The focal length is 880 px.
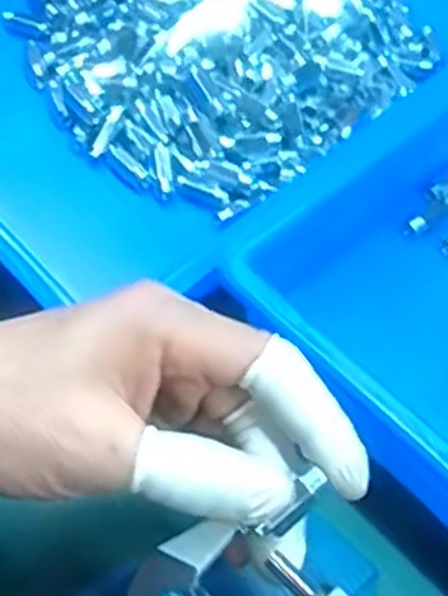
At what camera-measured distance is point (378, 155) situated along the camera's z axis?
1.304ft

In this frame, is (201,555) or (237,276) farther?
(237,276)

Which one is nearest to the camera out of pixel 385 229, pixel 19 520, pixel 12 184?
pixel 19 520

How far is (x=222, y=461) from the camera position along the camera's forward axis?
0.868ft

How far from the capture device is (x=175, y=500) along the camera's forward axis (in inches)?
10.14

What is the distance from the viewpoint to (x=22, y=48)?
497mm

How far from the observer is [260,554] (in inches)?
10.61

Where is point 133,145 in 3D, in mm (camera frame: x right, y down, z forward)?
(-47, -79, 457)

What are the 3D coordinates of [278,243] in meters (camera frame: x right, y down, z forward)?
(0.023, -0.023, 0.375)

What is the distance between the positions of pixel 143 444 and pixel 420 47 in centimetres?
33.1

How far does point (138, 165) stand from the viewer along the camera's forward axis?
17.59 inches

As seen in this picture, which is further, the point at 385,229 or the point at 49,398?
the point at 385,229

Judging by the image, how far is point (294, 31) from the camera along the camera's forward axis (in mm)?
483

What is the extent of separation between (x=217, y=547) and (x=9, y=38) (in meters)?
0.34

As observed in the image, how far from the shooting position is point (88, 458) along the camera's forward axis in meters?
0.26

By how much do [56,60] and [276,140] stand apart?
0.446ft

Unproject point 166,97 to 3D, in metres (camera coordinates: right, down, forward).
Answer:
(-0.030, -0.105, 0.460)

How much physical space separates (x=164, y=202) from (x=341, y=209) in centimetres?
9.6

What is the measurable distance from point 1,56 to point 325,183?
0.22 m

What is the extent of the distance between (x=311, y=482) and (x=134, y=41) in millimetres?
297

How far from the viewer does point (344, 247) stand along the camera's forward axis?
0.42 m

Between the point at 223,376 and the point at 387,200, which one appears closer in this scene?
the point at 223,376

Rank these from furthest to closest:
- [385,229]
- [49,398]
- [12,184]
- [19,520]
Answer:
1. [12,184]
2. [385,229]
3. [19,520]
4. [49,398]
